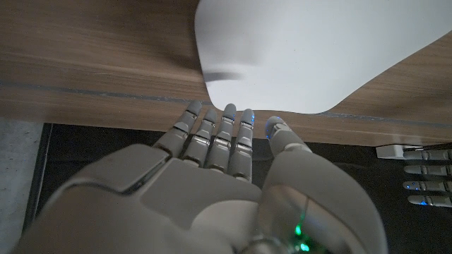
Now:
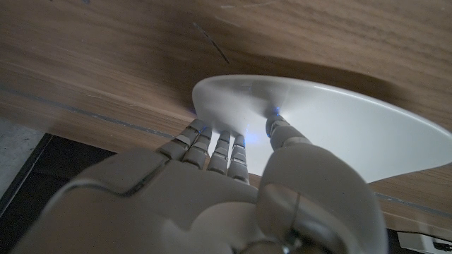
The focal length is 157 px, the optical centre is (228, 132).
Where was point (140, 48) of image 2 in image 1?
out of view
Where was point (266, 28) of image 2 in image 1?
out of view
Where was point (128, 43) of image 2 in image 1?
out of view
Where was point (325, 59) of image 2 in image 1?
out of view
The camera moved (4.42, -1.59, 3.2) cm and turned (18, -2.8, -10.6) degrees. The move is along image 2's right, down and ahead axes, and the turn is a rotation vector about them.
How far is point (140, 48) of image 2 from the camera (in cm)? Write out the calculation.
Match in image 1: out of view, so can't triangulate
Estimated depth ≈ 11.4 cm
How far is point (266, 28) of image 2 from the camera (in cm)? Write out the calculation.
Match in image 1: out of view, so can't triangulate
Estimated depth ≈ 8.8 cm
